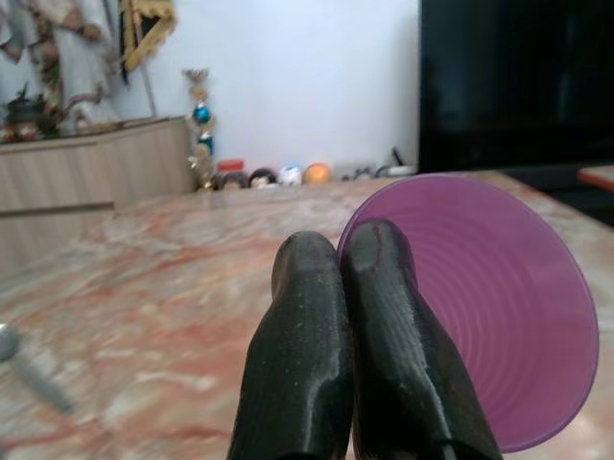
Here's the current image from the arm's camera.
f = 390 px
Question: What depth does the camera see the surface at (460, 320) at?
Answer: about 0.131 m

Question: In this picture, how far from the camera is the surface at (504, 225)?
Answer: about 0.123 m

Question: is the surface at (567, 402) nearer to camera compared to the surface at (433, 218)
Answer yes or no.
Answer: yes

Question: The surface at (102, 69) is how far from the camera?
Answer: about 1.240 m

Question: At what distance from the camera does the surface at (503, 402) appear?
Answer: about 0.108 m

